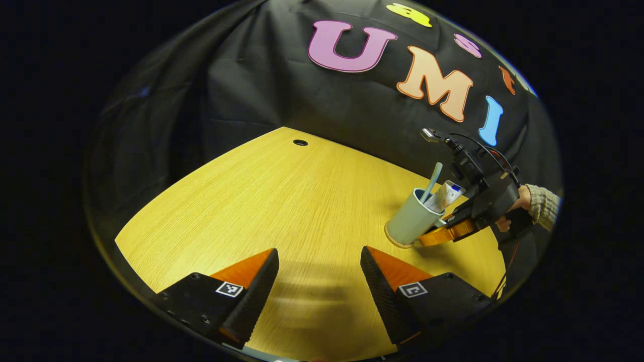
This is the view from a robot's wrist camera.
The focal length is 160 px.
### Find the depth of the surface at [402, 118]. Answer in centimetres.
52 cm

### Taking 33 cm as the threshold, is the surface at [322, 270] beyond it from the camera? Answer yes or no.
no

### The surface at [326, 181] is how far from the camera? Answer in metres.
0.40 m

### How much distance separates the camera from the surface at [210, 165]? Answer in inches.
12 in

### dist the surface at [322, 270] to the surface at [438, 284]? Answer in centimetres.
18 cm

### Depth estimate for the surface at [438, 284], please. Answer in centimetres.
6 cm

